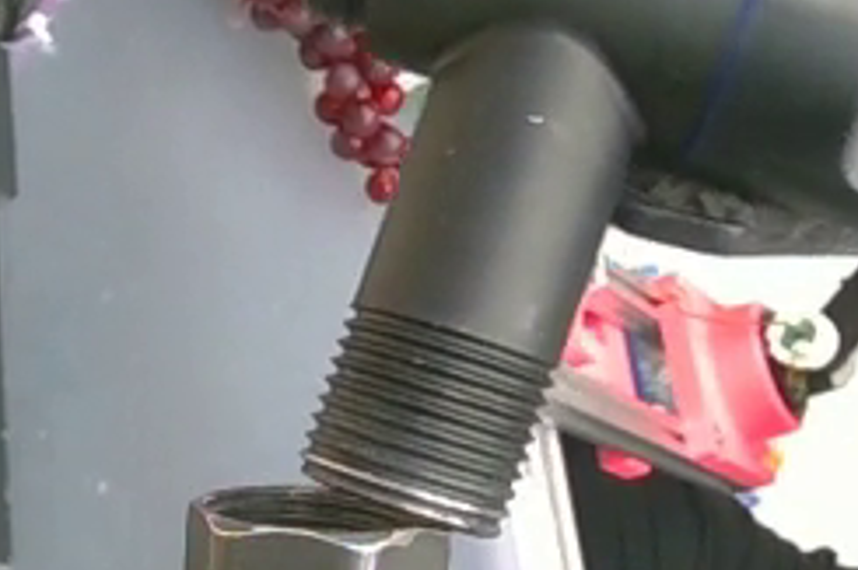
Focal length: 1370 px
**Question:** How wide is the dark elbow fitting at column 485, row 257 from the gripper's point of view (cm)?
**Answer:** 1.8cm.

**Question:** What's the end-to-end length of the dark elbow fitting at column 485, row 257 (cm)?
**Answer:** 4.4cm.

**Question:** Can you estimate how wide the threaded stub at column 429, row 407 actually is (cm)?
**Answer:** 1.8cm.

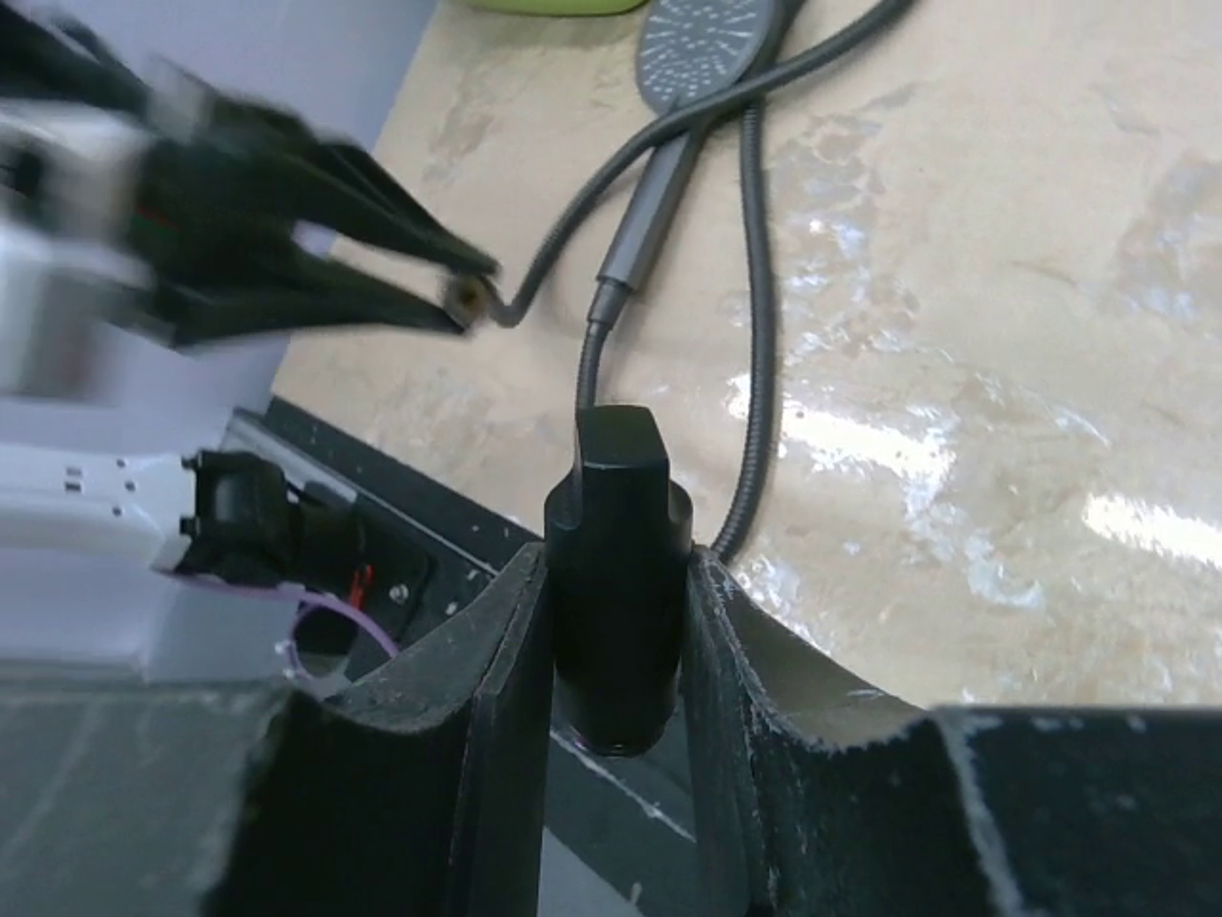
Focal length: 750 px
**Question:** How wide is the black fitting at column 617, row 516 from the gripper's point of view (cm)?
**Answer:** 2.3cm.

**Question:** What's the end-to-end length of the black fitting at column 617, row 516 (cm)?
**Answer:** 6.5cm.

